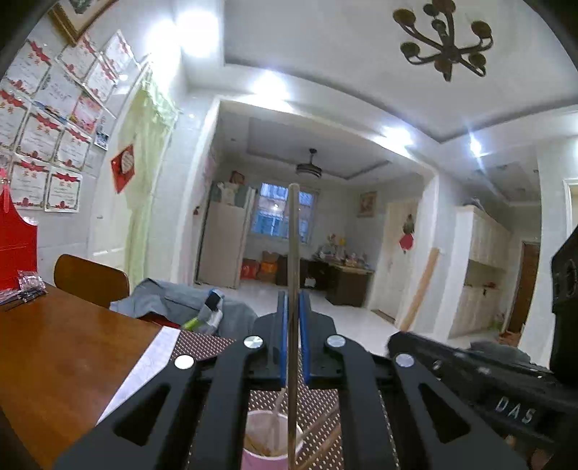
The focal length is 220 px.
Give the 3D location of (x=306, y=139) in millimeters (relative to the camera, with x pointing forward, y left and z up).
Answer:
(3379, -279, 1563)

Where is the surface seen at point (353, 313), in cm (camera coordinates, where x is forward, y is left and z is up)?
(342.0, -106.7, -129.2)

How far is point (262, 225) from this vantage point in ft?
15.911

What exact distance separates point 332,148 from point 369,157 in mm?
655

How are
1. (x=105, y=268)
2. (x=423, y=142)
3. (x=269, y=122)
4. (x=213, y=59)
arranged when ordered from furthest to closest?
(x=269, y=122) > (x=423, y=142) > (x=213, y=59) > (x=105, y=268)

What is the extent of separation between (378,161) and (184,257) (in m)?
3.395

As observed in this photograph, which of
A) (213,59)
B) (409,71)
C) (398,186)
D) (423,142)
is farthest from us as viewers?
(398,186)

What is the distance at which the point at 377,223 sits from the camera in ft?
13.540

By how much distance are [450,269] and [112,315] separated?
149.04 inches

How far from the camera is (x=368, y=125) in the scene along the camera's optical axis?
2.353 meters

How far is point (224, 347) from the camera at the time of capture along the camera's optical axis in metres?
0.511

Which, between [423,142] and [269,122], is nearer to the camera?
[423,142]

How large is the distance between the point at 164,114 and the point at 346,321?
339.4 cm

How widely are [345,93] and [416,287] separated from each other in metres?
2.705

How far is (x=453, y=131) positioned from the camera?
1872 mm

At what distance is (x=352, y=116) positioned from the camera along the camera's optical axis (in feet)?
7.369

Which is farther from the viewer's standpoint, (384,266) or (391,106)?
(384,266)

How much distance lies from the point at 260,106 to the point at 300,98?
457 millimetres

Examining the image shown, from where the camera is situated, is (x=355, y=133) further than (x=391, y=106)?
Yes

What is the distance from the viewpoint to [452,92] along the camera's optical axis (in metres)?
1.310

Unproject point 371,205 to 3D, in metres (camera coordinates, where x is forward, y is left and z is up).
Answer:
(4.455, -1.739, 0.631)

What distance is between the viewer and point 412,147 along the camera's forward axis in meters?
2.479

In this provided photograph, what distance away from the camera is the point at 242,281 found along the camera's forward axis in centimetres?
428.3
